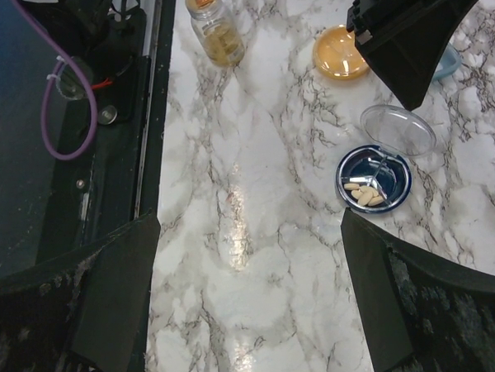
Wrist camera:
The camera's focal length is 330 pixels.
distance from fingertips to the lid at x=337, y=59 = 310 mm.
